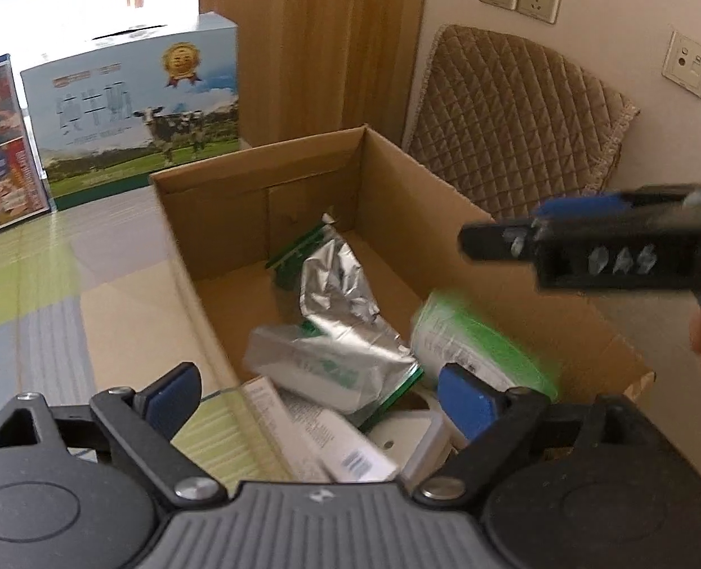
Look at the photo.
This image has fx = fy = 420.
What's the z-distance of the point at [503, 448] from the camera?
The distance between the lens and the point at [503, 448] is 7.4 cm.
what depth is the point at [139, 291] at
The scene depth at the point at [139, 291] is 37.5 cm.
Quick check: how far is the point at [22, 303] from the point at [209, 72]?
Going straight from the point at [22, 303] to the point at [209, 72] covers 34.1 cm.
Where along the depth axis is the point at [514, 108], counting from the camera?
From the lens, the point at [514, 108] is about 64.7 cm away.
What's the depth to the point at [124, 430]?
The camera sees the point at [124, 430] at a depth of 7.5 cm.
